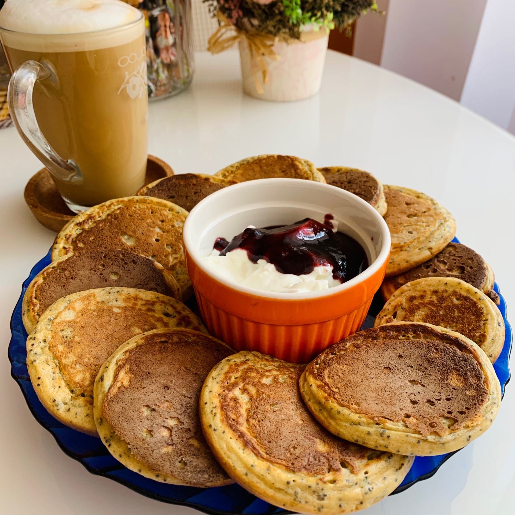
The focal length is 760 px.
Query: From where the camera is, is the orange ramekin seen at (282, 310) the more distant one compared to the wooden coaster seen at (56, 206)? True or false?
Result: False
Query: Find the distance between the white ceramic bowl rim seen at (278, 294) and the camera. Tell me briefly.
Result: About 318 millimeters.
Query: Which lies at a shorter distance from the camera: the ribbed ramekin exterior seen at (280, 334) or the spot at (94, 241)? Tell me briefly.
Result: Pretty sure it's the ribbed ramekin exterior seen at (280, 334).
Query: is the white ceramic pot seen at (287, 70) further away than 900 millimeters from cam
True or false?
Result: False
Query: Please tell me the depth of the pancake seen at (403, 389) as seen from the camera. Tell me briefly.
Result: About 309 millimeters from the camera.
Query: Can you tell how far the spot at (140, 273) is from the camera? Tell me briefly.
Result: 368 millimeters or so.
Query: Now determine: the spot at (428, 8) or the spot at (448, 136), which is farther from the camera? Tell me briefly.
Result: The spot at (428, 8), it's more distant.
